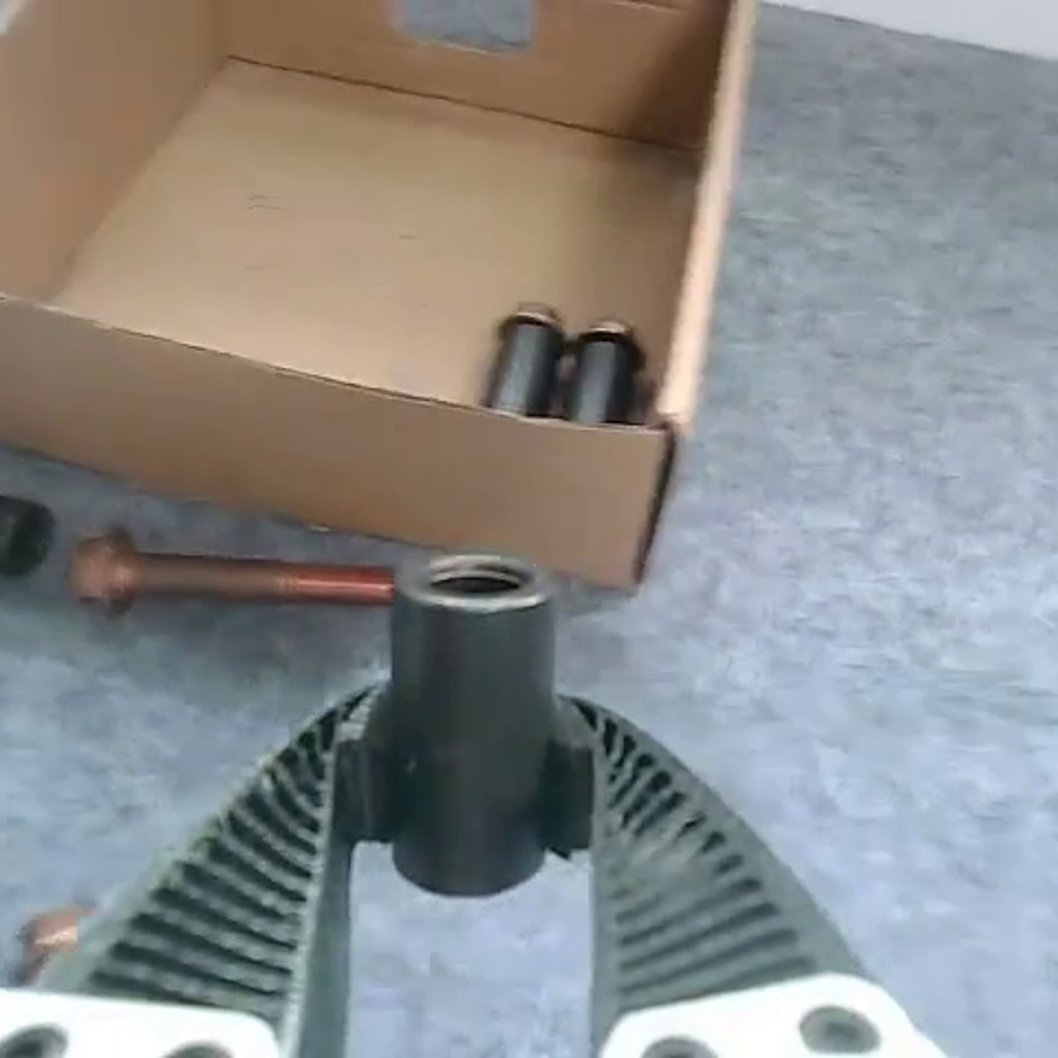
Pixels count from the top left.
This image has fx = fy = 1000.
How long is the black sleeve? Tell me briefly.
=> 1.6 in or so.
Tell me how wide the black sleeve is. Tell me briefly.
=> roughly 0.7 in
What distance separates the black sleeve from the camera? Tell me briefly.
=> Depth: 4.2 in.
